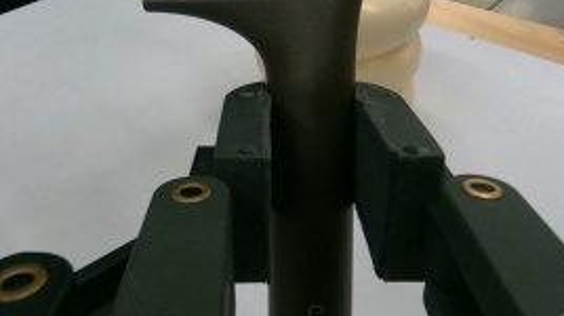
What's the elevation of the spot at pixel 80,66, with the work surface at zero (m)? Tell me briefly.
Relative to the work surface, the height of the spot at pixel 80,66 is 0.000m.
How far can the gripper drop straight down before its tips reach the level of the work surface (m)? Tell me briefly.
The fingertips are 0.122m off the work surface.
